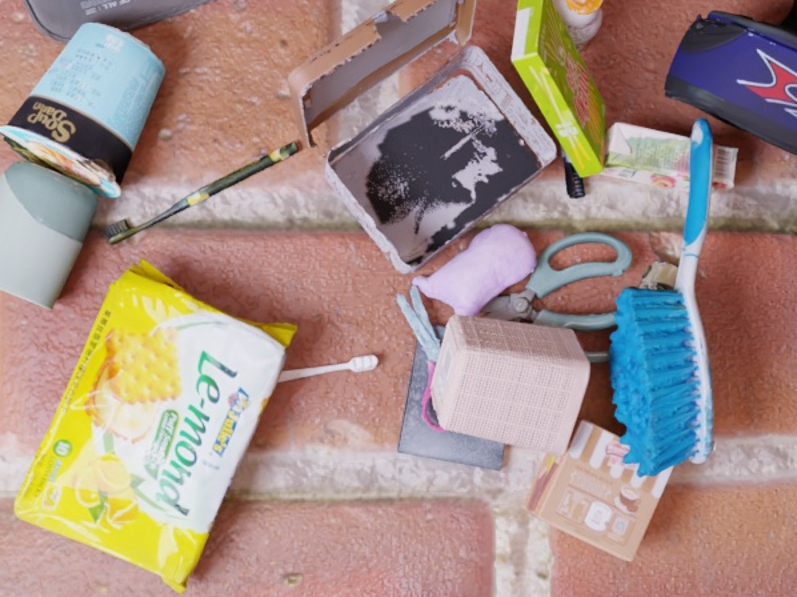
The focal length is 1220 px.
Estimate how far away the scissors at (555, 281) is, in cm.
111.8
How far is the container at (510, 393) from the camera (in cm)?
103.8
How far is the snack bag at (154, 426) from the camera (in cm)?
102.9
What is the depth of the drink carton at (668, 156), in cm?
113.6
